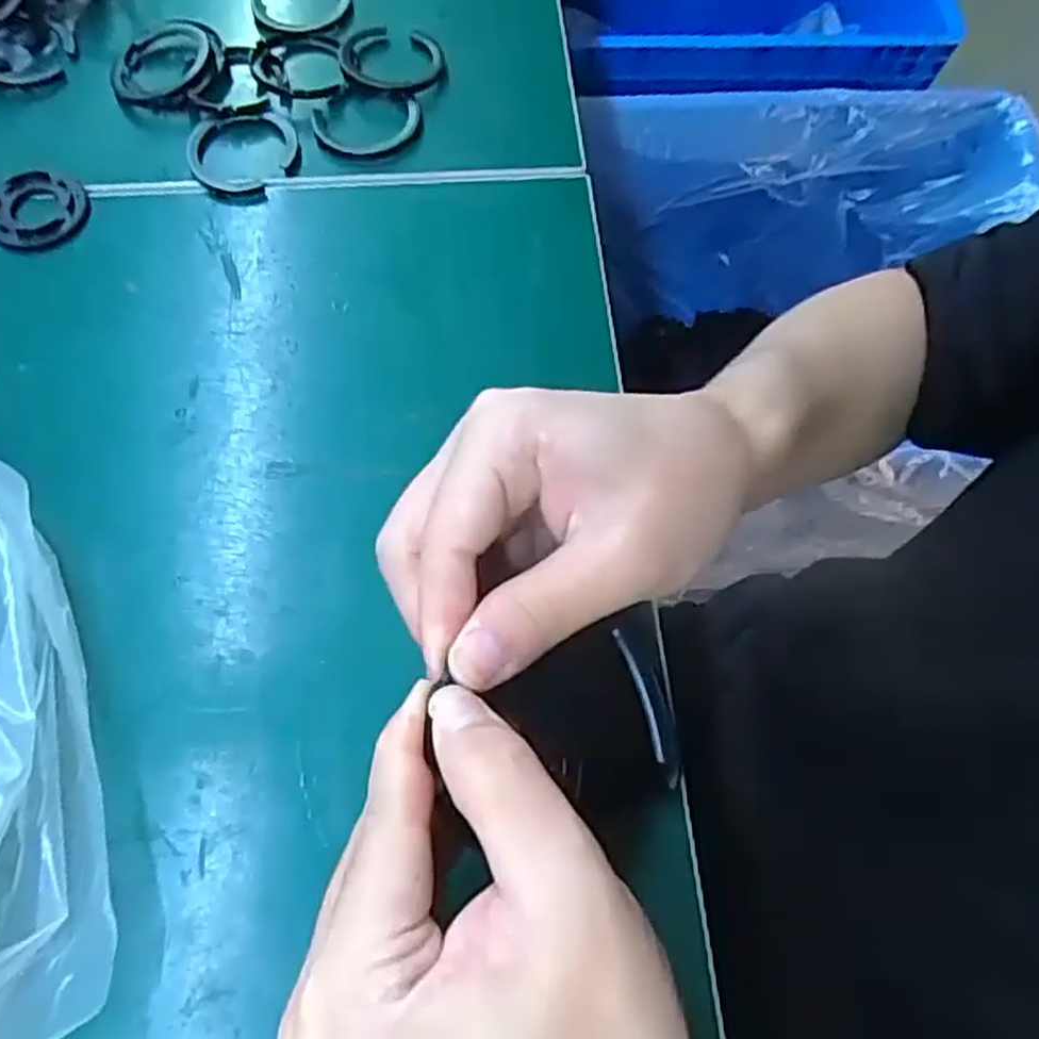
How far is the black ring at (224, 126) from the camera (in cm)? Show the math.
Edge pixels: (186, 154), (300, 154)
Physical size ~ 5.2 cm
Size in pixels = 300 - 186 = 114 px
Focal length ~ 770 px
Depth = focal length * physical size / size in pixels = 770 * 5.2 / 114 = 35.1 cm
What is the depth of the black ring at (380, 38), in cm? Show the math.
Edge pixels: (338, 54), (446, 67)
Physical size ~ 5.3 cm
Size in pixels = sqrt((446 - 338)**2 + (67 - 54)**2) = 109 px
Depth = focal length * physical size / size in pixels = 770 * 5.3 / 109 = 37.4 cm
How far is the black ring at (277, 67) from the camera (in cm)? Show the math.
Edge pixels: (251, 74), (340, 73)
Physical size ~ 4.3 cm
Size in pixels = sqrt((340 - 251)**2 + (74 - 73)**2) = 89 px
Depth = focal length * physical size / size in pixels = 770 * 4.3 / 89 = 37.2 cm
